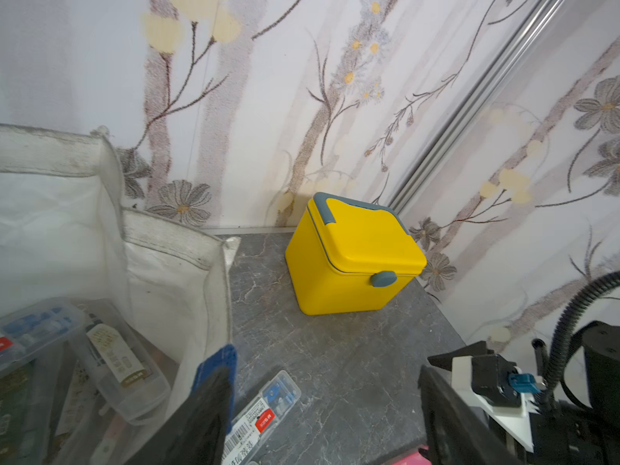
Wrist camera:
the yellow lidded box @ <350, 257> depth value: 366 mm
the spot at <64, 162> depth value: 184 mm
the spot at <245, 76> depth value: 373 mm
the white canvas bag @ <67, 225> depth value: 215 mm
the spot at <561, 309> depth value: 512 mm
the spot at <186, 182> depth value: 437 mm
